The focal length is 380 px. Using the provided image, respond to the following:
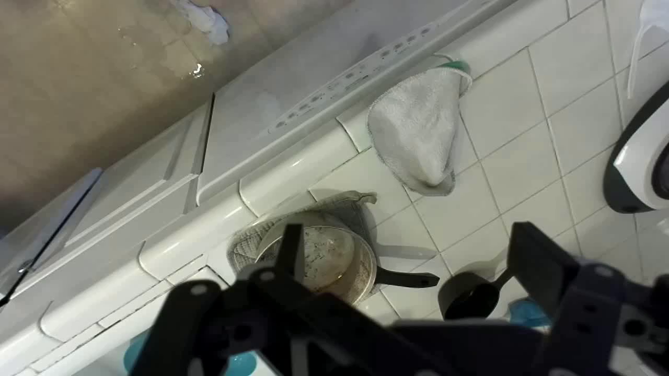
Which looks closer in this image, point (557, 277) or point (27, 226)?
point (557, 277)

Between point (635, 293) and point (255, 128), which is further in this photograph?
point (255, 128)

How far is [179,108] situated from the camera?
52.81 inches

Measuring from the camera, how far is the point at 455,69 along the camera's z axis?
45.2cm

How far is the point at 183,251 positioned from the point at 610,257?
2.379ft

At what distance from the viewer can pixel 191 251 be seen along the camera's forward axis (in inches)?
20.05

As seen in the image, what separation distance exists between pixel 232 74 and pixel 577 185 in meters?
1.107

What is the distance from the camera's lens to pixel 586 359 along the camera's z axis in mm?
74

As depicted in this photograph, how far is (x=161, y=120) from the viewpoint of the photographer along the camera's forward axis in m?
1.346

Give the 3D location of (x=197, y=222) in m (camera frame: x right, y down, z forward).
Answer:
(-0.183, 0.041, 0.500)

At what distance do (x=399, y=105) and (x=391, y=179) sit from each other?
109mm

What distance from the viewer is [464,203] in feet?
1.890

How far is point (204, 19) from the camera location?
47.94 inches

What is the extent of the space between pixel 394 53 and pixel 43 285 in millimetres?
665

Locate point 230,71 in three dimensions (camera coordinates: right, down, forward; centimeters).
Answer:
(-36.8, -41.1, 132.3)

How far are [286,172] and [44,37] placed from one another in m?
1.143

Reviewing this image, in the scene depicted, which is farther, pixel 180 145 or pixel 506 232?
pixel 180 145

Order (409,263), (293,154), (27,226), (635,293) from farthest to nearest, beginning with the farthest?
1. (27,226)
2. (409,263)
3. (293,154)
4. (635,293)

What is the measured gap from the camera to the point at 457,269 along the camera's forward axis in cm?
63.3

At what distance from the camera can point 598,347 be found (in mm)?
79

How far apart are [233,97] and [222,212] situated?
0.654 metres

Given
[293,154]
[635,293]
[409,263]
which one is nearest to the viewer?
[635,293]

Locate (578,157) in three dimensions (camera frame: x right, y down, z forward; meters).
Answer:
(0.367, -0.050, 0.585)
